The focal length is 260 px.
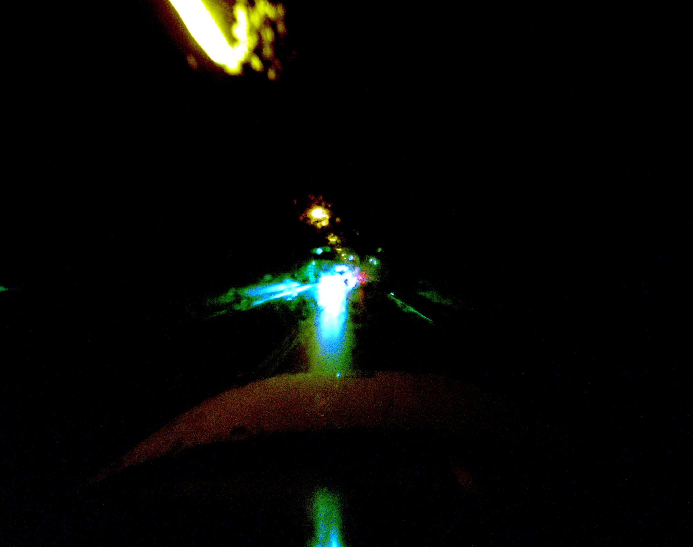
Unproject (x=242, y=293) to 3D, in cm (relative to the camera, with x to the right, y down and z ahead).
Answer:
(-646, 126, 1546)

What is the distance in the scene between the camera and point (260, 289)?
18.3 m

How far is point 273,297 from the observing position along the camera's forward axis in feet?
53.2

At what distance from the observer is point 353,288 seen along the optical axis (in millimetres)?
26092

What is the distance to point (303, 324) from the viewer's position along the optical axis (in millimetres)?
7557

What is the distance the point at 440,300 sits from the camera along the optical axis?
1035 centimetres

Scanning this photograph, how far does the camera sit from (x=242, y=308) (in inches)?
463

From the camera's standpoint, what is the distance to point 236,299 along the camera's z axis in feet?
47.5

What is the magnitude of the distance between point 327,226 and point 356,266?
739 centimetres

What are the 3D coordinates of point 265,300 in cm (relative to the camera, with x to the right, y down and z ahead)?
(-497, 164, 1500)

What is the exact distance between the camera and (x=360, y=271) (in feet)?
85.6

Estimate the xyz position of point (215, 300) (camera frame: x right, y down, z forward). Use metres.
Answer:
(-6.39, 1.33, 12.21)

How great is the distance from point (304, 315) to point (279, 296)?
30.3 feet

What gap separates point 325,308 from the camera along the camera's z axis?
10.9m
